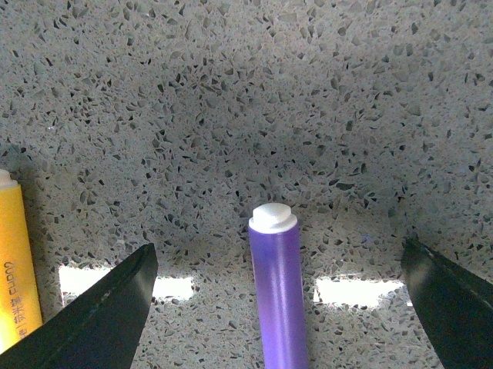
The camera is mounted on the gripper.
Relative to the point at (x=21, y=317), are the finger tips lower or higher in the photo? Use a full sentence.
The finger tips are higher in the photo.
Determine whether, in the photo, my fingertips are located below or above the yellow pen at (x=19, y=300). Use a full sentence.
In the photo, the fingertips are above the yellow pen at (x=19, y=300).
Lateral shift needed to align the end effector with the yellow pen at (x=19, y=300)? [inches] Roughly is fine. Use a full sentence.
Seen from the wrist camera, the yellow pen at (x=19, y=300) is offset from the fingertips by 3 in to the left.
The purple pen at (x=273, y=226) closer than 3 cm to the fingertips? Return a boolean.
True
